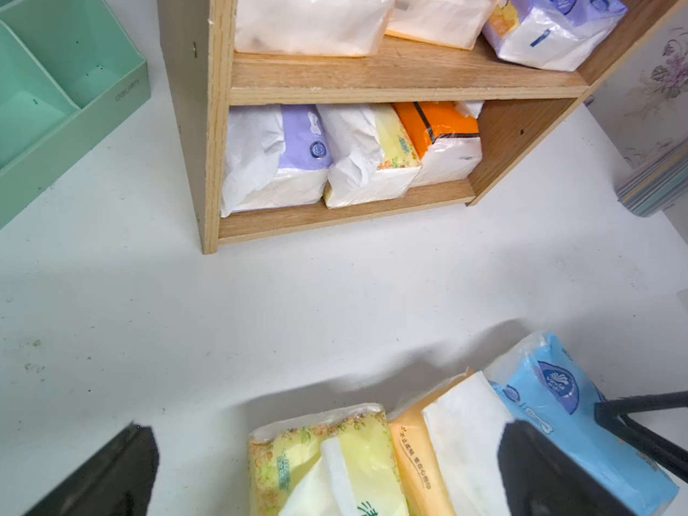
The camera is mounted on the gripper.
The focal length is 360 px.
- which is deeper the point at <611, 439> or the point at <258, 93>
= point at <611, 439>
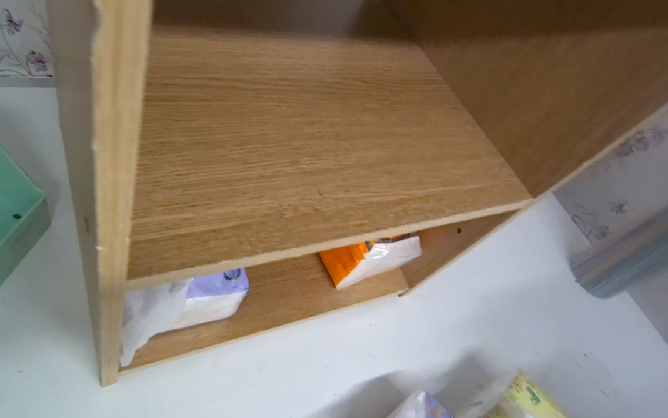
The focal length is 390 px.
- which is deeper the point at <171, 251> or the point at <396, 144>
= point at <396, 144>
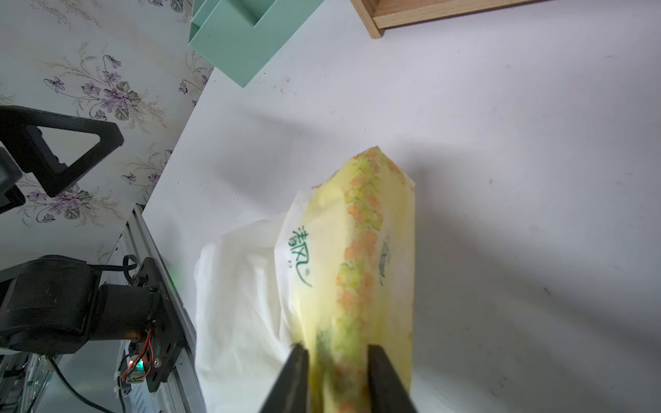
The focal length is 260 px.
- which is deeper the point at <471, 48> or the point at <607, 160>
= point at <471, 48>
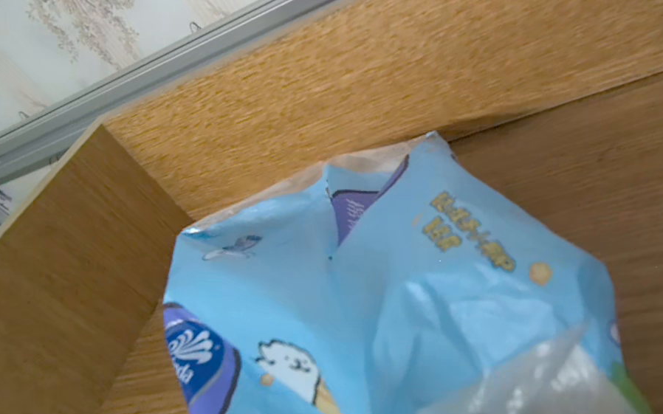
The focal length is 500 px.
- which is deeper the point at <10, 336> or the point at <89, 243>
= point at <89, 243>
